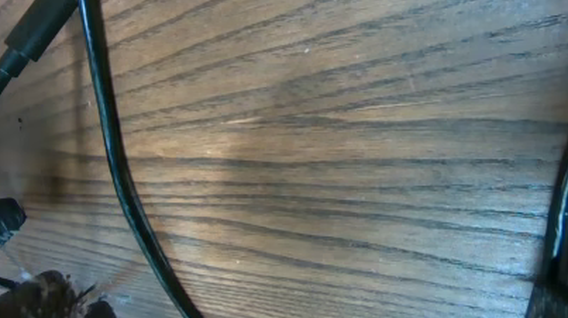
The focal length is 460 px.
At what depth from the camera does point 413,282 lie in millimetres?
119

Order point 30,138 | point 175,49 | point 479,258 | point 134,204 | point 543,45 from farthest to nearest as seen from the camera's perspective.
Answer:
1. point 30,138
2. point 134,204
3. point 175,49
4. point 479,258
5. point 543,45

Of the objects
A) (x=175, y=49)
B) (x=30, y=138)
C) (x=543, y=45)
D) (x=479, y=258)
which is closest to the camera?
(x=543, y=45)

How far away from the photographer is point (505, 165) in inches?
3.69

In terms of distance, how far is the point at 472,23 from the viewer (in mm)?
86

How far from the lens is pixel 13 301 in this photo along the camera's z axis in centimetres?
7.9

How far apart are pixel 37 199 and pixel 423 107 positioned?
18.9 centimetres

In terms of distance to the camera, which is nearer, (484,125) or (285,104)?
(484,125)

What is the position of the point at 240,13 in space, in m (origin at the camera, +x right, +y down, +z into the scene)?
(-0.011, -0.037, 0.114)

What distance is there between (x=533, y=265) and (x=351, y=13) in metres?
0.069

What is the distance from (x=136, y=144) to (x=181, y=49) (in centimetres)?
4.4

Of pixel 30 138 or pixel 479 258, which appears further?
pixel 30 138

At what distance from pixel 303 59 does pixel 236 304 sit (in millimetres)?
97

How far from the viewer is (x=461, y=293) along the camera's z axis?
11.3 cm

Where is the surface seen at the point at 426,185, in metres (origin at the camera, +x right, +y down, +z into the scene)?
(0.033, 0.006, 0.106)

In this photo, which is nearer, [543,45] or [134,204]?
[543,45]

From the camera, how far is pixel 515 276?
103 millimetres

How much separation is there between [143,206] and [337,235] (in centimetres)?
8.1

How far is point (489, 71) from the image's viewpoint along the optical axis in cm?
8.8

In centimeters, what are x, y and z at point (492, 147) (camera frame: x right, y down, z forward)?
(4.4, -0.3, 9.4)

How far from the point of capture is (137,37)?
13.8 cm

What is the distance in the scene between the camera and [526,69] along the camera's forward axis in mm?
84

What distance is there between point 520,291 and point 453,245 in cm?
1.8
